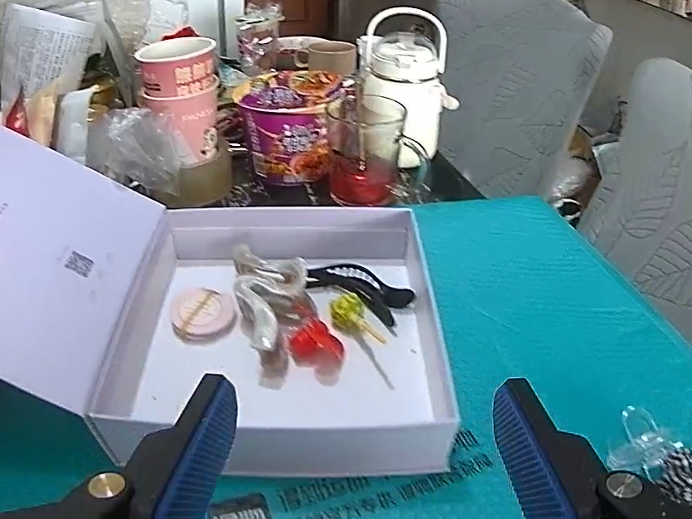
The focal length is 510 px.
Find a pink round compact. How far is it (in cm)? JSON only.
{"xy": [203, 312], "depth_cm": 39.1}
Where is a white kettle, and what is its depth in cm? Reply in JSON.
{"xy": [401, 65], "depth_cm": 55.3}
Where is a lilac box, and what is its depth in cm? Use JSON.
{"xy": [14, 256], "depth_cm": 29.4}
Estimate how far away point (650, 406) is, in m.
0.337
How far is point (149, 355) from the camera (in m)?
0.368
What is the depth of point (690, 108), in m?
0.491
